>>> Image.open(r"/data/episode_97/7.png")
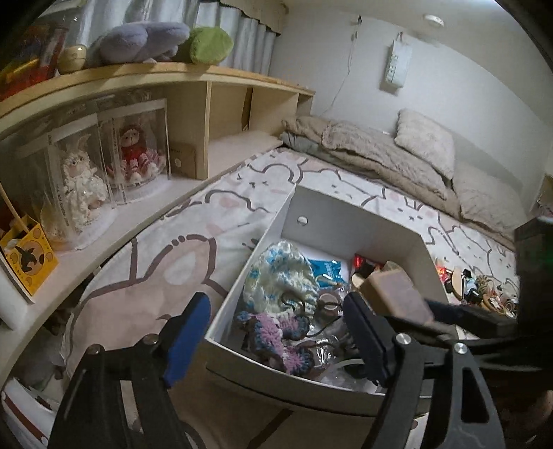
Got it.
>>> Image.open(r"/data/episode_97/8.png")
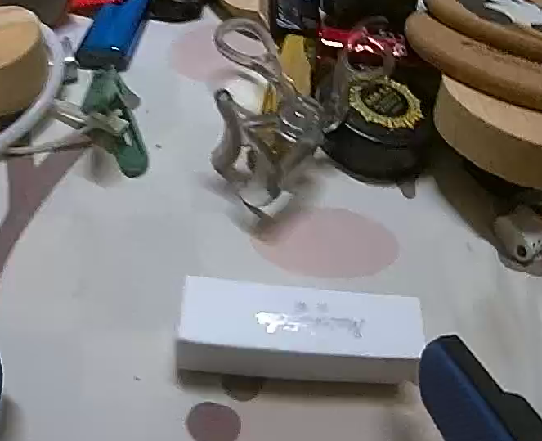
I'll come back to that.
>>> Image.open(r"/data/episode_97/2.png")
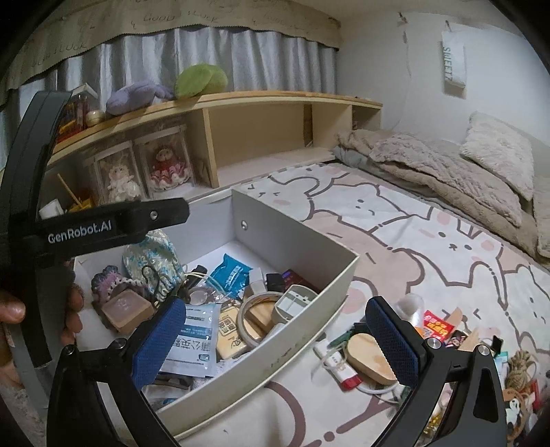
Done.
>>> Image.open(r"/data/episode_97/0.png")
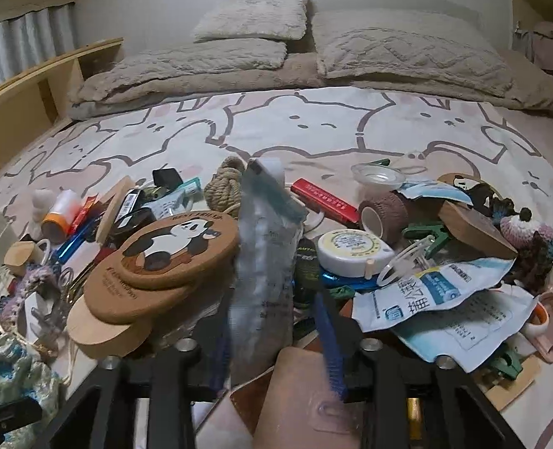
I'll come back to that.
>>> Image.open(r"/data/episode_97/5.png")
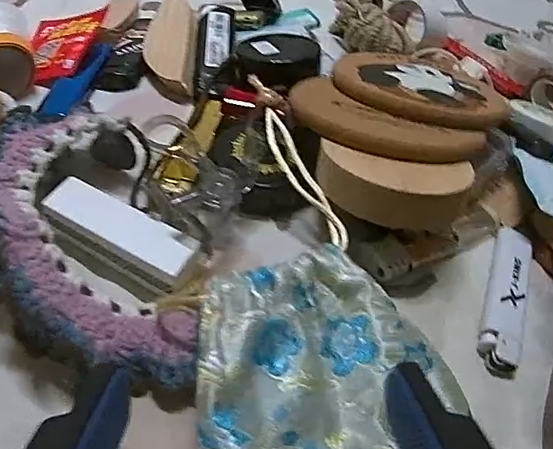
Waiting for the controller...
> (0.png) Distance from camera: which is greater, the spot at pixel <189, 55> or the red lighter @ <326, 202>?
spot at pixel <189, 55>
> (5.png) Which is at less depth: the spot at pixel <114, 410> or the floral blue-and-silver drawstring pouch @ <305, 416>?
spot at pixel <114, 410>
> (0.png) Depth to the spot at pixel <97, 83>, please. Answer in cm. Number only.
69.3
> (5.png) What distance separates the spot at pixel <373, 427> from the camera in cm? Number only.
14.1
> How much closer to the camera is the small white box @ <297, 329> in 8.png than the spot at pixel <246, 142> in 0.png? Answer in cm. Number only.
25.3
